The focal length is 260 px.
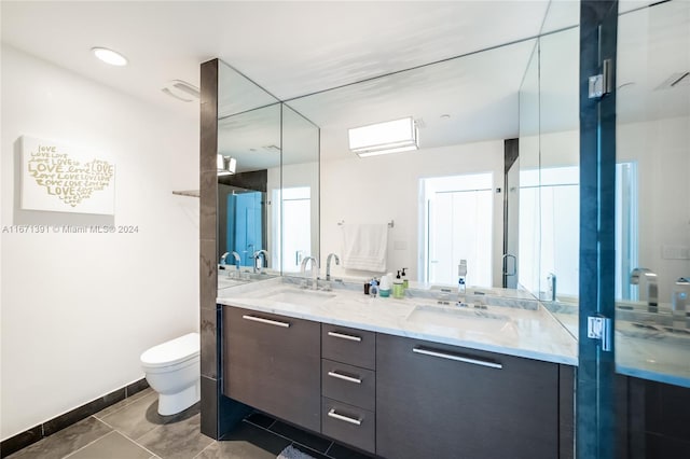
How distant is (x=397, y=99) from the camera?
1.92 meters

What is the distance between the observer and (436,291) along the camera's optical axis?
5.84ft

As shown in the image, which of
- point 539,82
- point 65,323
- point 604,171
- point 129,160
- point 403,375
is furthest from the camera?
point 129,160

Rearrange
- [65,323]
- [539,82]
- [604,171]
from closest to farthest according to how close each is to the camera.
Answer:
[604,171]
[539,82]
[65,323]

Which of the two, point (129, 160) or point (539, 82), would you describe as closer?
point (539, 82)

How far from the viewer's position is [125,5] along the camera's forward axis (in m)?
1.22

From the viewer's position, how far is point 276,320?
153 centimetres

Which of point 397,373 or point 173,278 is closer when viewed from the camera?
point 397,373

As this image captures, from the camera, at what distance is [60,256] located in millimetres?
1729

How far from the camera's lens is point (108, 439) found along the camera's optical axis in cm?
164

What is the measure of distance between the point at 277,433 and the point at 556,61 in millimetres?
2603

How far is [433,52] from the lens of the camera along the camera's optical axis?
1.52 m

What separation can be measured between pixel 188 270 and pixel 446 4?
2.78m

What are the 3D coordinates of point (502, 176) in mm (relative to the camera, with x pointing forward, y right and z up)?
(1819, 1092, 369)

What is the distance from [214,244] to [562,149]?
6.35 feet

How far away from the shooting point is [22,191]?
60.9 inches

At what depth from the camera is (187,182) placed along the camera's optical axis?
251 centimetres

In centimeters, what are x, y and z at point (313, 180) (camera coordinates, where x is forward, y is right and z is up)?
(241, -29, 45)

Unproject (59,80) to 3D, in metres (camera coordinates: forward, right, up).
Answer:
(1.72, -1.86, 0.97)

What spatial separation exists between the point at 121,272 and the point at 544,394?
2.69 meters

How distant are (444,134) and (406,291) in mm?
1201

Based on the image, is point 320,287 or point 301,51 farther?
point 320,287

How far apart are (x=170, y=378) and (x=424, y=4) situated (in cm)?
264
